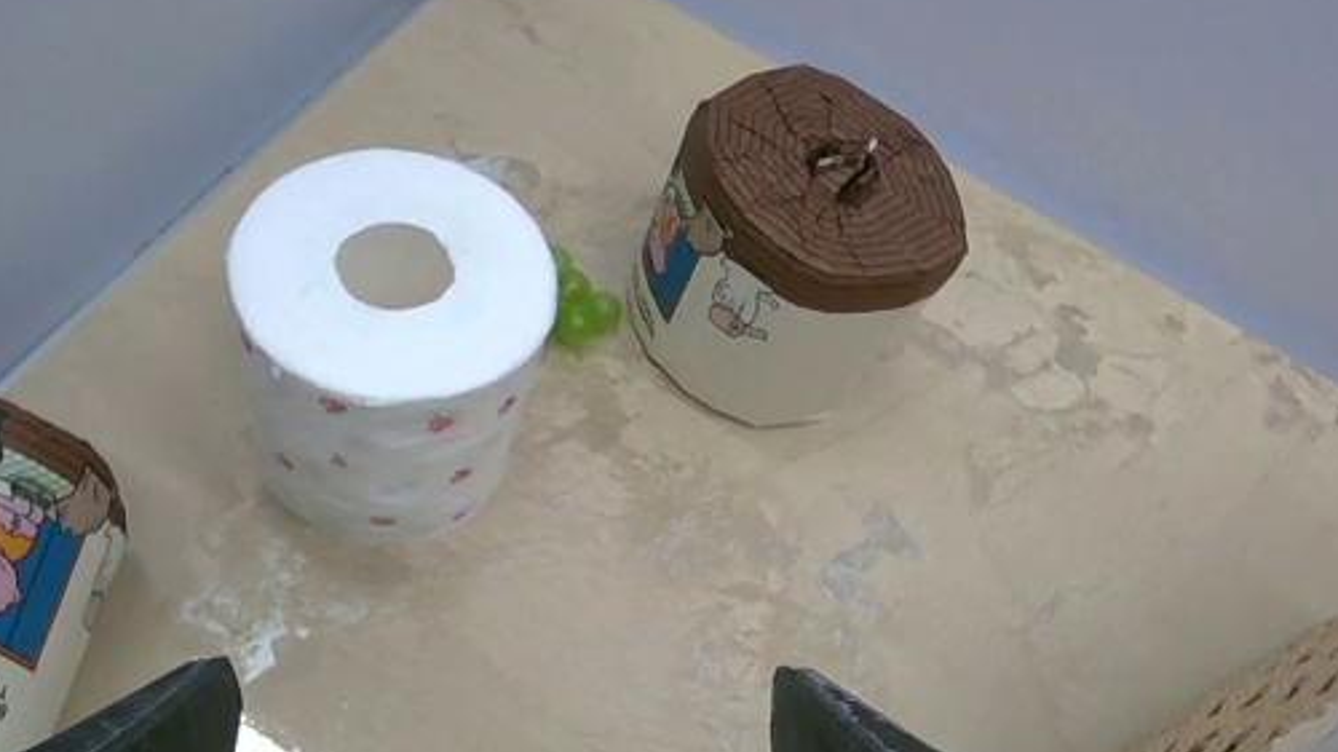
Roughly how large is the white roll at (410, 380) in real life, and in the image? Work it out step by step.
True span ≈ 14.7 cm
Endpoints: (370, 151), (438, 534)
Apparent span = √((438 - 370)² + (534 - 151)²) = 389 px
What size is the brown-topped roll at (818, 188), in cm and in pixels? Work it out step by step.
True span ≈ 11.8 cm
Endpoints: (705, 104), (943, 281)
Apparent span = √((943 - 705)² + (281 - 104)²) = 297 px
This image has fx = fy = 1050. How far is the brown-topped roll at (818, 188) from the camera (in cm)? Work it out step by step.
Depth = focal length × true span / apparent span = 1050 × 11.8 / 297 = 41.7 cm
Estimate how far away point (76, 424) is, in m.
0.43
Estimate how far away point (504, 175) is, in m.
0.53
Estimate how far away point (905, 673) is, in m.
0.45
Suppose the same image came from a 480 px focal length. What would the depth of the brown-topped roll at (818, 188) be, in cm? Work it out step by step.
Depth = focal length × true span / apparent span = 480 × 11.8 / 297 = 19.1 cm
